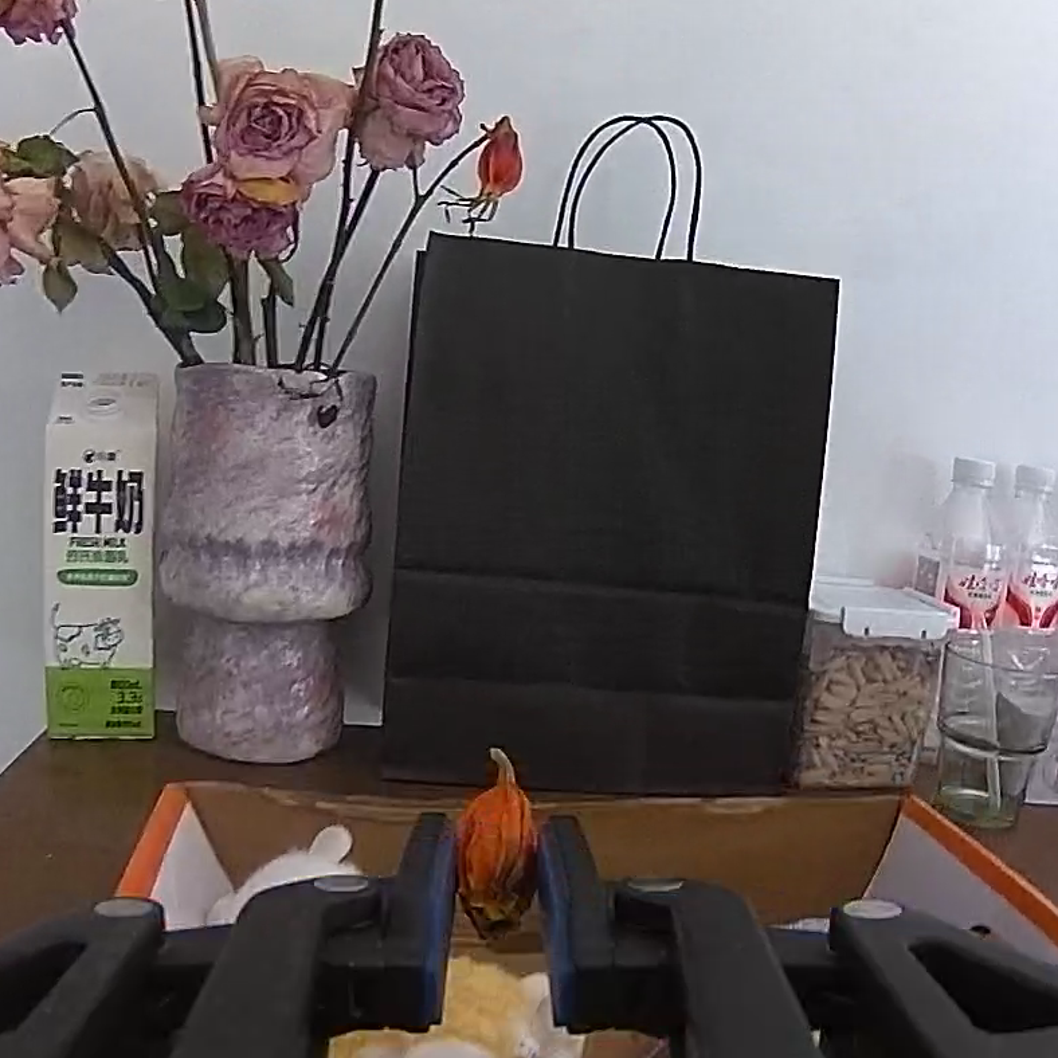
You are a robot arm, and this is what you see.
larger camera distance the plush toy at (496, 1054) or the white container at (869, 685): The white container
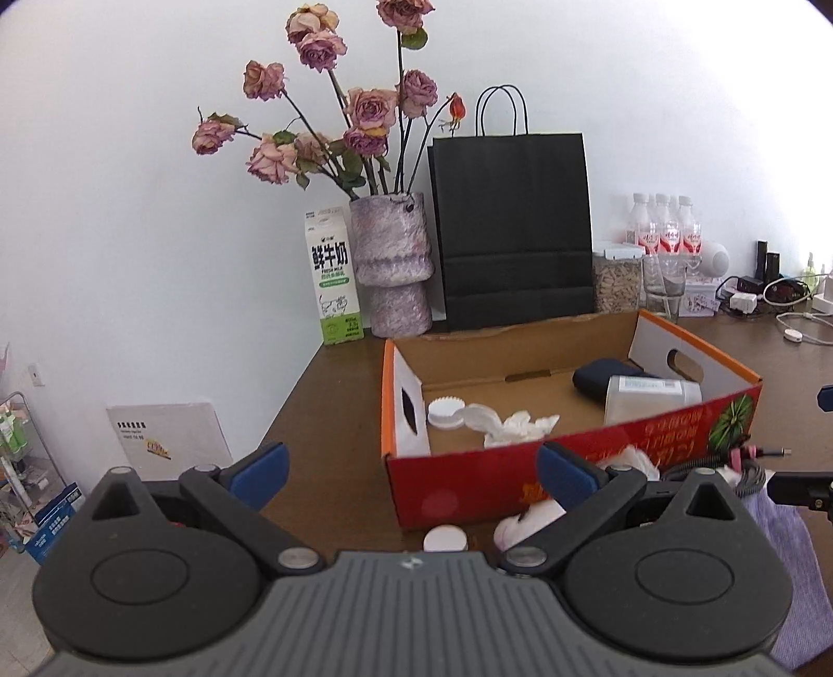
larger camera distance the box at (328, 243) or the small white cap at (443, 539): The box
